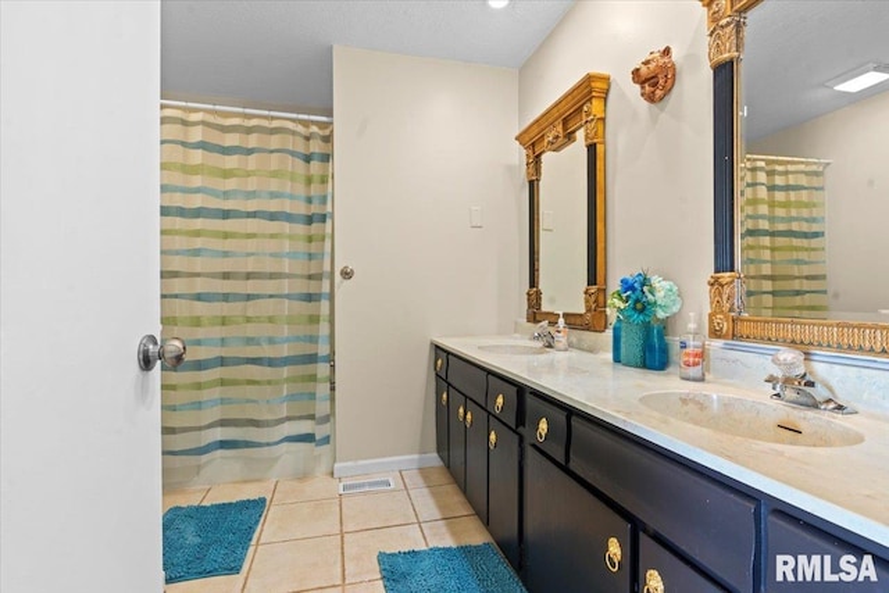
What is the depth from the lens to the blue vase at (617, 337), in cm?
160.7
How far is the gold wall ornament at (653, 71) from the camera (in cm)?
152.2
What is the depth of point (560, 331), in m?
2.047
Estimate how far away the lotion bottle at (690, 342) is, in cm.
127.6
